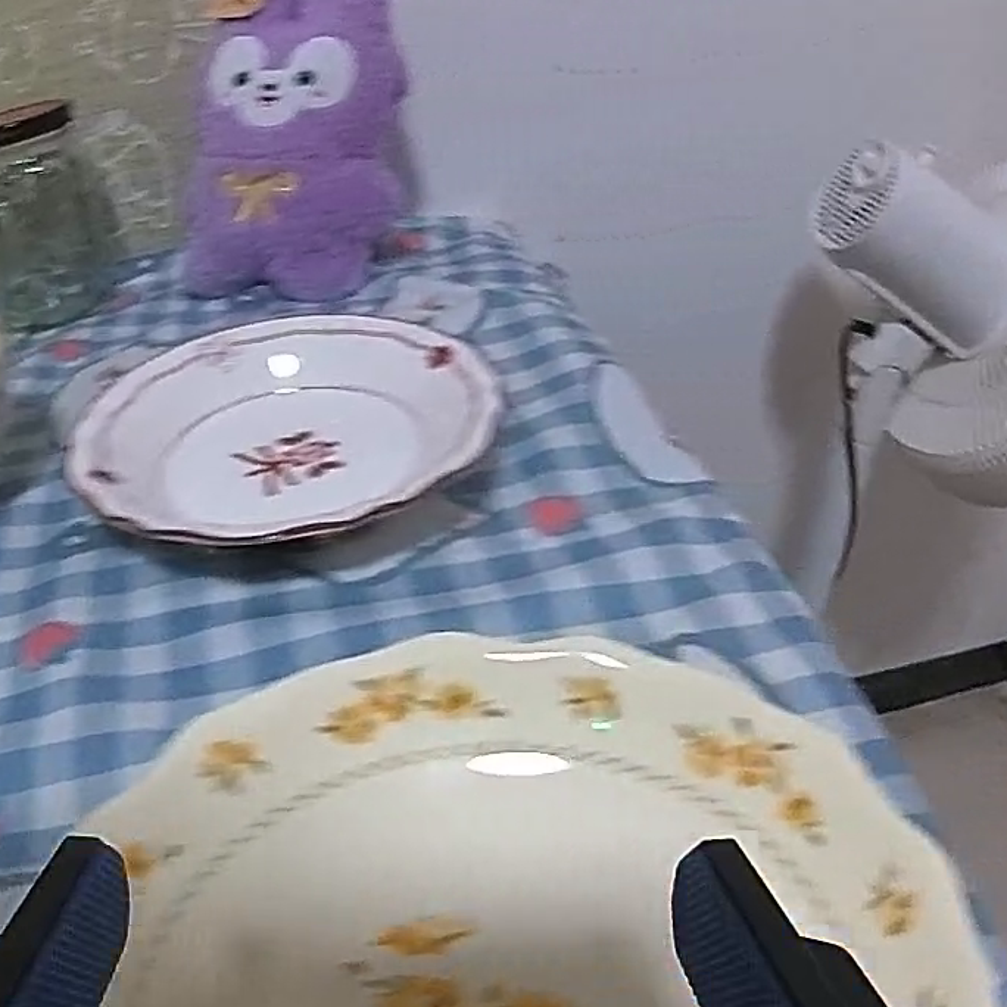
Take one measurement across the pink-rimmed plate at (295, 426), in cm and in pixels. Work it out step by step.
Physical size ≈ 17.5 cm
Edges: (65, 466), (500, 393)
Apparent size = sqrt((500 - 65)^2 + (466 - 393)^2) = 441 px
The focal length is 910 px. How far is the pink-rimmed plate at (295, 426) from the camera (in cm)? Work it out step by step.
Depth = focal length * physical size / apparent size = 910 * 17.5 / 441 = 36.1 cm
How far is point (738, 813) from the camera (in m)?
0.215
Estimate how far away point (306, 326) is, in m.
0.417
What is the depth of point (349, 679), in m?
0.239
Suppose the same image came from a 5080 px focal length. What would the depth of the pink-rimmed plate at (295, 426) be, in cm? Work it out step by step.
Depth = focal length * physical size / apparent size = 5080 * 17.5 / 441 = 201.6 cm
